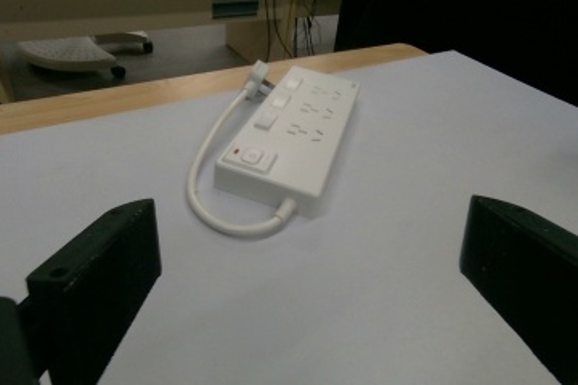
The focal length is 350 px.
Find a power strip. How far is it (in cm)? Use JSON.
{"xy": [273, 164], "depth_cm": 27.8}
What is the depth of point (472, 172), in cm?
34.4
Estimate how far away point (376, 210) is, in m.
0.288
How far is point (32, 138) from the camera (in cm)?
30.7
